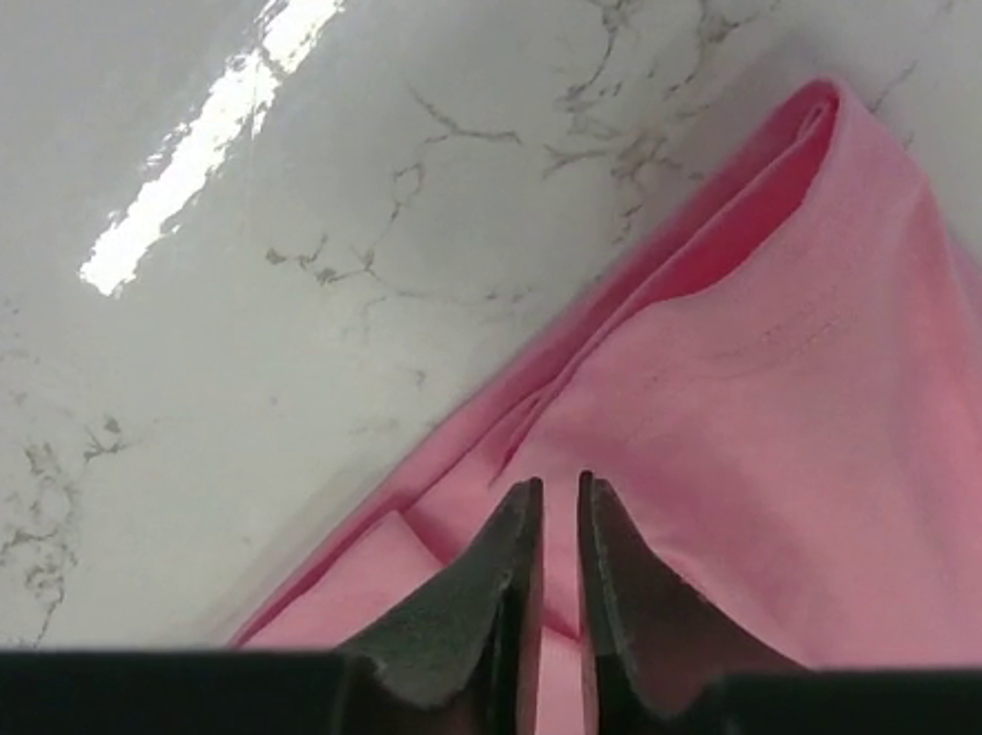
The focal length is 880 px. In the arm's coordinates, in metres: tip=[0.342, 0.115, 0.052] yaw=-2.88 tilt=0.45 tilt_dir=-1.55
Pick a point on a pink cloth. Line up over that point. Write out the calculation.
Pink cloth: at (829, 424)
Spot straight below the gripper: (539, 410)
Offset right in the image ≈ 0.063 m
Offset up in the image ≈ -0.007 m
Image right, in the arm's axes = (cos(yaw), sin(yaw)) = (cos(-2.88), sin(-2.88)) = (-0.966, -0.259)
Image up, in the arm's axes = (-sin(yaw), cos(yaw)) = (0.259, -0.966)
Move = offset right × image right + offset up × image up = 0.063 × (-0.966, -0.259) + (-0.007) × (0.259, -0.966) = (-0.063, -0.010) m
Goal = tip + move = (0.342, 0.115) + (-0.063, -0.010) = (0.279, 0.105) m
Distance to move = √((-0.063)² + (-0.010)²) = 0.064 m
Lined up before the move (within 0.02 m)? 0.064 ≥ 0.02, so no
